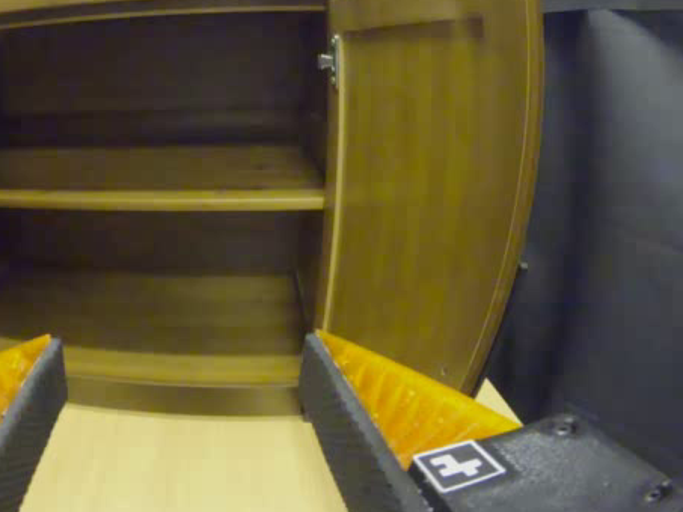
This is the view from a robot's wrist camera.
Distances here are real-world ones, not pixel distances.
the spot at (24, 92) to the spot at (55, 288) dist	402 mm
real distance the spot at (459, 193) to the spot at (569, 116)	844 mm
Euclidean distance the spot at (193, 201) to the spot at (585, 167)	808 mm
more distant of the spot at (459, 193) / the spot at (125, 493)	the spot at (125, 493)
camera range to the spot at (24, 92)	631 mm
